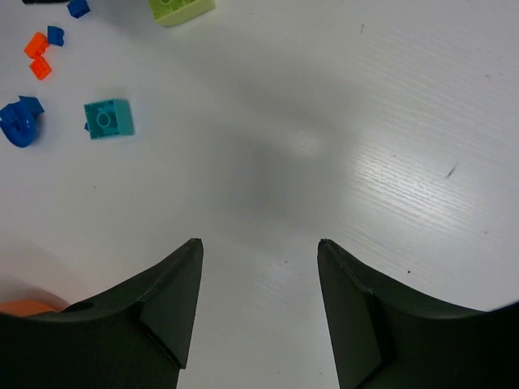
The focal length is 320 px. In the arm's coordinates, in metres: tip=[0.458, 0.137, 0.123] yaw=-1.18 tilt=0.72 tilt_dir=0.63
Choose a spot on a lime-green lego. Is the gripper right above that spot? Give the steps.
Lime-green lego: at (170, 12)
Going straight down, the gripper lands at: (291, 197)
Error right in the picture ≈ -0.097 m
Error up in the picture ≈ 0.151 m
Picture right, in the arm's axes = (cos(yaw), sin(yaw)) = (cos(-1.18), sin(-1.18)) = (0.381, -0.925)
Picture up, in the arm's axes = (-sin(yaw), cos(yaw)) = (0.925, 0.381)
Move = error right × picture right + error up × picture up = -0.097 × (0.381, -0.925) + 0.151 × (0.925, 0.381) = (0.103, 0.147) m
New position = tip + move = (0.458, 0.137) + (0.103, 0.147) = (0.561, 0.284) m
Distance to move = √(0.103² + 0.147²) = 0.179 m
Lined up (within 0.02 m)? 0.179 ≥ 0.02, so no
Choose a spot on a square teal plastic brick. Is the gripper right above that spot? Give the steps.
Square teal plastic brick: at (109, 117)
Going straight down, the gripper lands at: (291, 197)
Error right in the picture ≈ -0.160 m
Error up in the picture ≈ 0.071 m
Picture right, in the arm's axes = (cos(yaw), sin(yaw)) = (cos(-1.18), sin(-1.18)) = (0.381, -0.925)
Picture up, in the arm's axes = (-sin(yaw), cos(yaw)) = (0.925, 0.381)
Move = error right × picture right + error up × picture up = -0.160 × (0.381, -0.925) + 0.071 × (0.925, 0.381) = (0.005, 0.175) m
New position = tip + move = (0.458, 0.137) + (0.005, 0.175) = (0.463, 0.312) m
Distance to move = √(0.005² + 0.175²) = 0.175 m
Lined up (within 0.02 m)? 0.175 ≥ 0.02, so no
